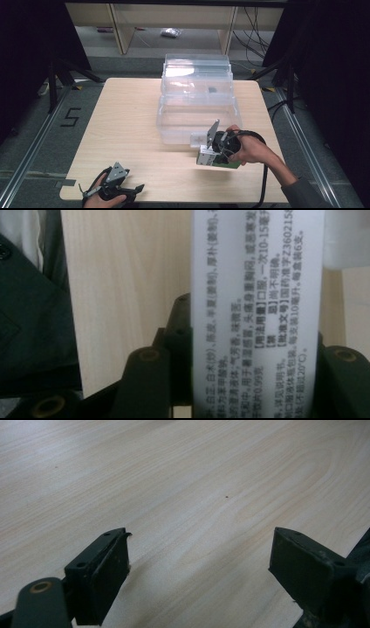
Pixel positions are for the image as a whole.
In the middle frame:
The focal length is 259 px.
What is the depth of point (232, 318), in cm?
6.3
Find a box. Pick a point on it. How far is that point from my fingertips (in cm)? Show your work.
Where the fingertips would meet: pixel (227, 310), depth: about 11.2 cm
Box: pixel (259, 296), depth: about 6.2 cm
Ahead = object depth - fingertip depth = 6.2 - 11.2 = -5.0 cm
Right of the fingertips: about 0.4 cm
Down from the fingertips: about -0.6 cm
Total distance = sqrt(ahead^2 + right^2 + down^2) = sqrt((-5.0)^2 + 0.4^2 + (-0.6)^2) = 5.1 cm
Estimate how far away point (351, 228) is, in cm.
13.7
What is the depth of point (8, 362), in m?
0.292
